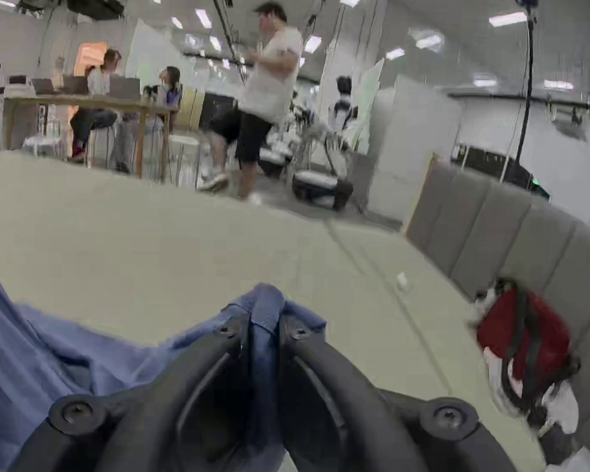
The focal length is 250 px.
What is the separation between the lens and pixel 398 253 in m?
0.803

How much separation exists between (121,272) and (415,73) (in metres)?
8.595

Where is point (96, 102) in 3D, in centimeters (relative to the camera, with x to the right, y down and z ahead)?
(-134.6, -88.4, 112.1)

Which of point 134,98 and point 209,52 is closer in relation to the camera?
point 134,98

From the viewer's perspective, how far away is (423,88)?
2344mm

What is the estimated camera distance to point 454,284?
687mm

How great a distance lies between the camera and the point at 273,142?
3.980m

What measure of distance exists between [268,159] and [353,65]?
3587mm

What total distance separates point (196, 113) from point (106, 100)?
6161mm

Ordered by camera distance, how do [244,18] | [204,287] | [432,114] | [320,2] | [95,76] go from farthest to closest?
[244,18] → [320,2] → [432,114] → [95,76] → [204,287]

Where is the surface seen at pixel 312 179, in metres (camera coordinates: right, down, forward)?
(0.205, -0.637, 2.712)

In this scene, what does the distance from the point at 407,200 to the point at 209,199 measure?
2805 millimetres

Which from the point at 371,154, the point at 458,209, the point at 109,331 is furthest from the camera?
the point at 371,154

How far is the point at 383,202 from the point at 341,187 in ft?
2.190

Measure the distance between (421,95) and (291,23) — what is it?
6260mm

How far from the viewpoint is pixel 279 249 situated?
618 millimetres

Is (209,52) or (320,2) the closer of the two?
(320,2)

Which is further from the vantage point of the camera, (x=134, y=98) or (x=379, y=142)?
(x=379, y=142)

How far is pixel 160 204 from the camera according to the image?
2.083ft

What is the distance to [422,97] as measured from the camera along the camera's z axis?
239.5 cm

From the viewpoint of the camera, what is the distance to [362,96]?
3195 mm

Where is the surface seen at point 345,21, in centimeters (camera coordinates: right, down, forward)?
(135.3, -489.3, 417.1)

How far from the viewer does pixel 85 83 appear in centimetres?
126.0
